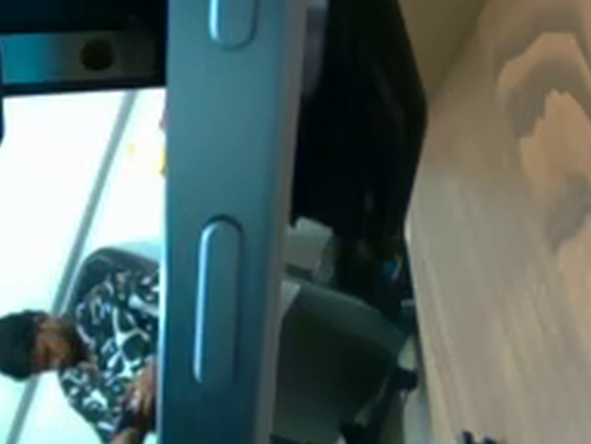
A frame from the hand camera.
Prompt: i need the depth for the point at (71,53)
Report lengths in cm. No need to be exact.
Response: 16cm

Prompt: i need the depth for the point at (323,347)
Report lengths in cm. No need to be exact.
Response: 276cm

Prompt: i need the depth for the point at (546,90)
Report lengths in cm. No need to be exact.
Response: 65cm

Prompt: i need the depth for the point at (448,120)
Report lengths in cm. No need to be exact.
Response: 81cm

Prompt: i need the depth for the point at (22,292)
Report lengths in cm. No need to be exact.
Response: 300cm

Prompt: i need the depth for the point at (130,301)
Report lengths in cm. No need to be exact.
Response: 276cm

